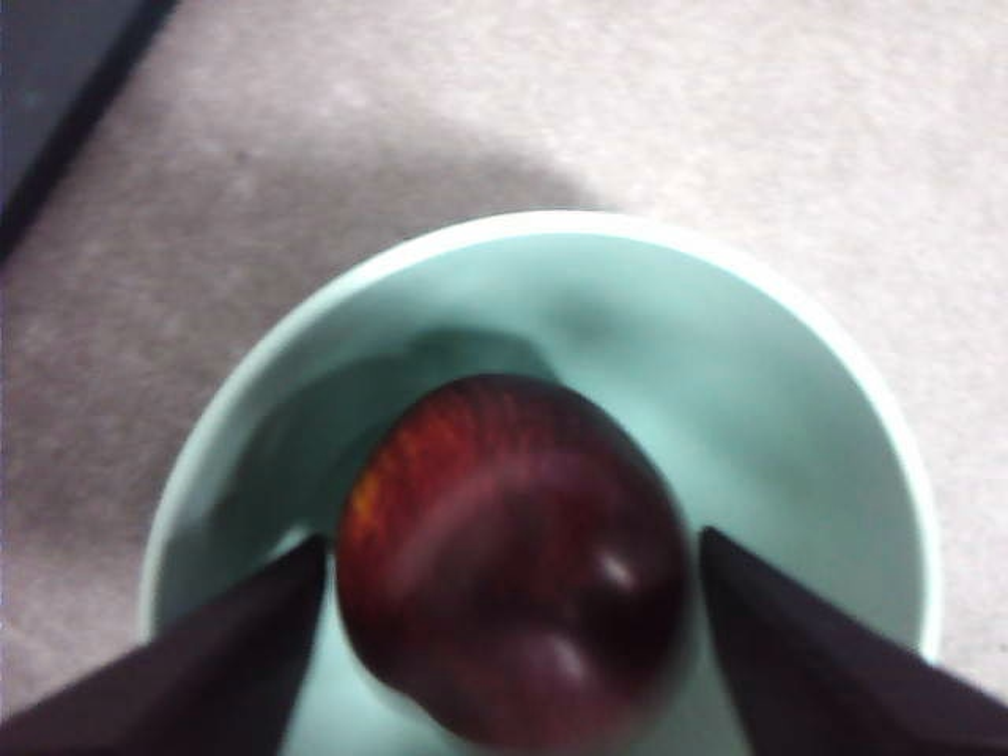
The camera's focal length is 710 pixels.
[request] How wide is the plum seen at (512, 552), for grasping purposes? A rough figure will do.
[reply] 53mm
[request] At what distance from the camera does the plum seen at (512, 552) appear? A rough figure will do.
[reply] 97mm
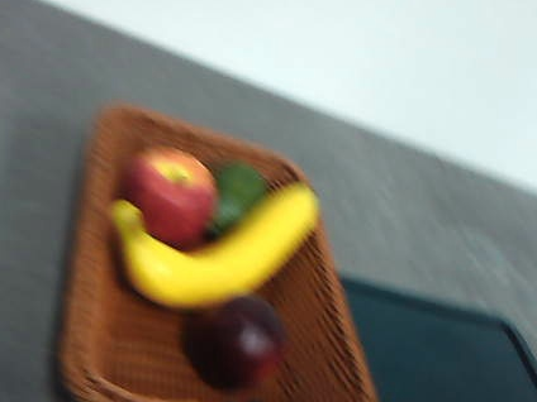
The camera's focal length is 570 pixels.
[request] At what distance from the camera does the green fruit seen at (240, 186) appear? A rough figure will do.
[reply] 460mm
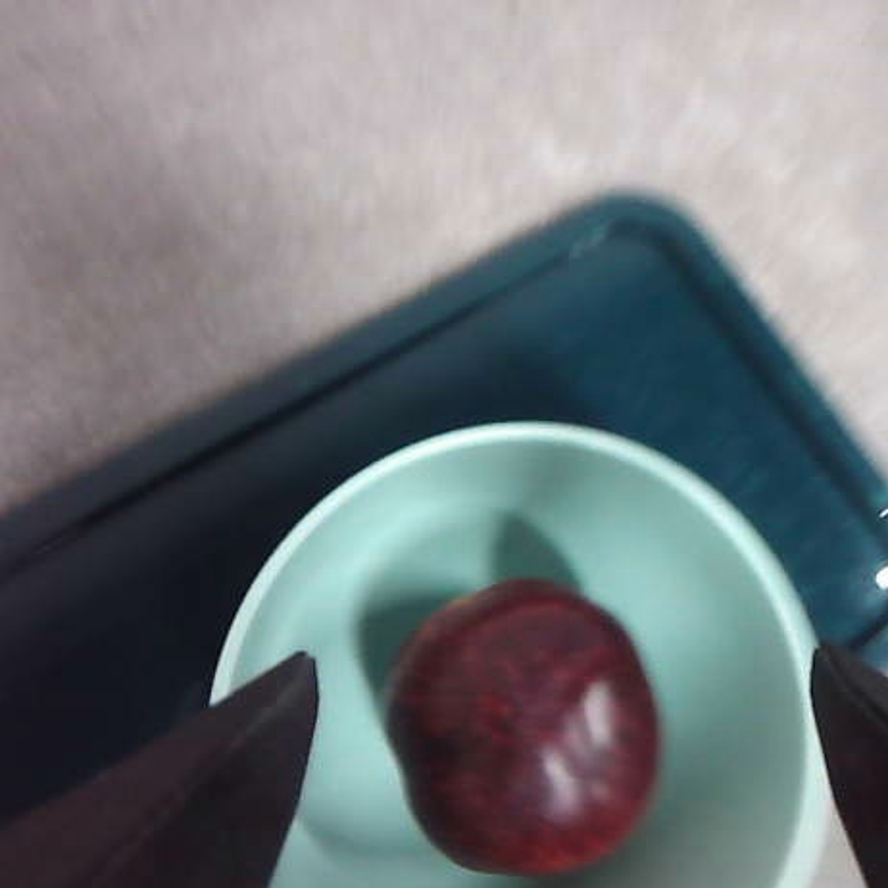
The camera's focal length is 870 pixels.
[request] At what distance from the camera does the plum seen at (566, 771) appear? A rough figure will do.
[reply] 166mm
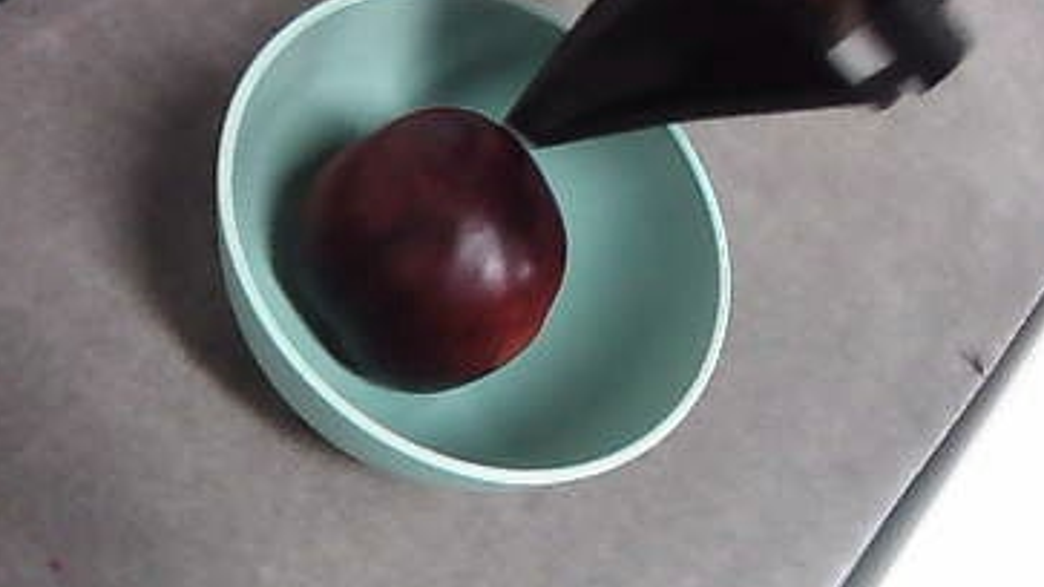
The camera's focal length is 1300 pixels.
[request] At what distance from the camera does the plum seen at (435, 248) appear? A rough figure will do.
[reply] 280mm
